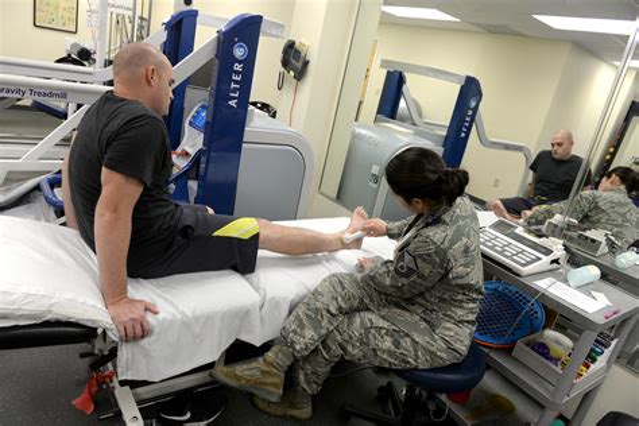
Q1. How big is the combat boot @ (258, 374) along its longest side? Answer in a sentence.
A1. My estimate is 0.29 meters.

Q2. Let me check the distance from the combat boot @ (258, 374) to the paper on desk @ (574, 297). Tell me briefly.
A2. Just about 1.24 meters.

Q3. Report the depth value at the paper on desk @ (574, 297). Answer in a sentence.
A3. I'd estimate 2.19 meters.

